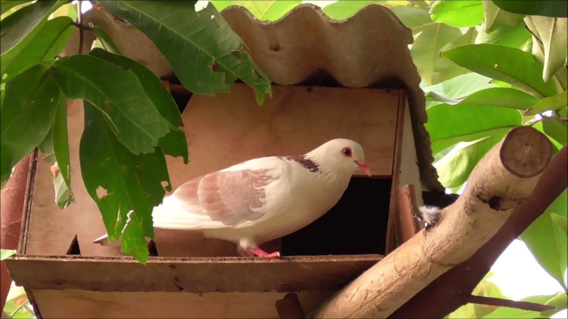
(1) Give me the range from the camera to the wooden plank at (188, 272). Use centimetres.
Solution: 101.2 cm.
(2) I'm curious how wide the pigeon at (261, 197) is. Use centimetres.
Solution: 12.0 cm.
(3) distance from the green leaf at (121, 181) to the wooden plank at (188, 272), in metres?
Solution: 0.183 m.
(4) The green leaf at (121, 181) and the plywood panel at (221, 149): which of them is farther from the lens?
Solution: The plywood panel.
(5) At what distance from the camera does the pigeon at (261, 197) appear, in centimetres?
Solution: 104.5 cm.
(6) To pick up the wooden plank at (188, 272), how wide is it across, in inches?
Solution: 1.5 in.
